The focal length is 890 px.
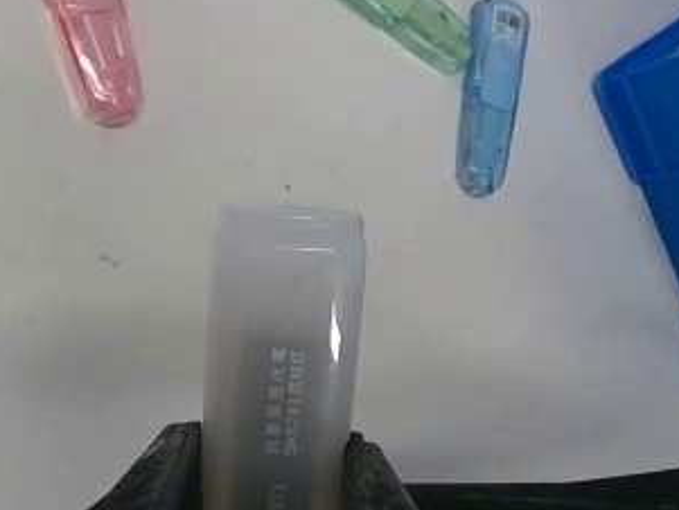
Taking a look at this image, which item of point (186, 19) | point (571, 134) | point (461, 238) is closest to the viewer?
point (186, 19)

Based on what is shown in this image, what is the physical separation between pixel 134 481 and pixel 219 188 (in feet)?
0.759

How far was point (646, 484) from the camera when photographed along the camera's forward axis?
0.197m

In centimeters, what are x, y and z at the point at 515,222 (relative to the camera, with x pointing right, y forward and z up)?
(8.0, 40.9, 1.4)

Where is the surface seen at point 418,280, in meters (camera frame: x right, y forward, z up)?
(0.033, 0.380, -0.012)

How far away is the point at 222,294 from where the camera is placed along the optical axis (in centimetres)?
13.4

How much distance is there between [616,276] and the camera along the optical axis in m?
0.439

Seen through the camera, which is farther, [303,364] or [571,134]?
[571,134]

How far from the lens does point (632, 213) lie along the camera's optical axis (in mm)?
446

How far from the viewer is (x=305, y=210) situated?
0.136 m

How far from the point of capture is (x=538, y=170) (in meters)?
0.418

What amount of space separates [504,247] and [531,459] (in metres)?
0.099

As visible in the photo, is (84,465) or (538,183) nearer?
(84,465)

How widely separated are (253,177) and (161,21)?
65 mm

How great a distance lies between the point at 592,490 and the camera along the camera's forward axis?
7.76 inches

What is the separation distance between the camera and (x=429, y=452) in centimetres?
37.7

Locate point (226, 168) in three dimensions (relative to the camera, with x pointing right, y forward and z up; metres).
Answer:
(-0.043, 0.339, 0.032)

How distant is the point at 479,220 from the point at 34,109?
0.633ft

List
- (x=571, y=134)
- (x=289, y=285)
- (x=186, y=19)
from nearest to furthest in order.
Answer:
(x=289, y=285), (x=186, y=19), (x=571, y=134)

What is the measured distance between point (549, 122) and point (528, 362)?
11.1 centimetres

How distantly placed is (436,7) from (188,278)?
15.5cm

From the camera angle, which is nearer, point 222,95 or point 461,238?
point 222,95

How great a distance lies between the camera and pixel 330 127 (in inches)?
14.31
